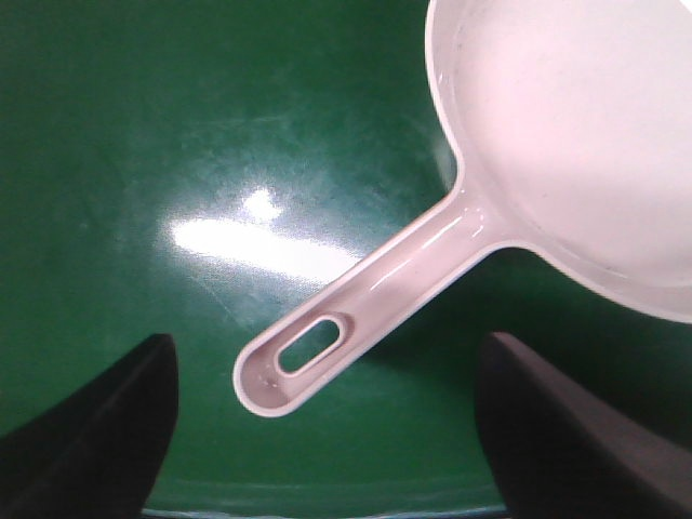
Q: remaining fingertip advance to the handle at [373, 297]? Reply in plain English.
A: The forward offset of the handle at [373, 297] from the gripper's fingertips along the gripper's pointing direction is 8.8cm.
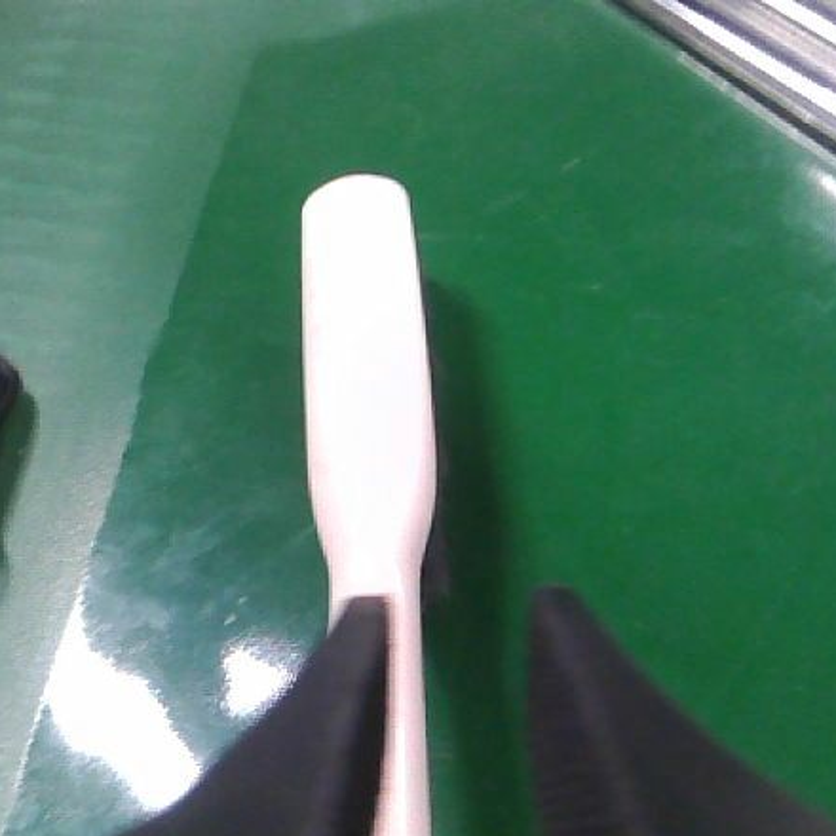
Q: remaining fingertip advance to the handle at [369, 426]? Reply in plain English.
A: The forward offset of the handle at [369, 426] from the gripper's fingertips along the gripper's pointing direction is 15.1cm.
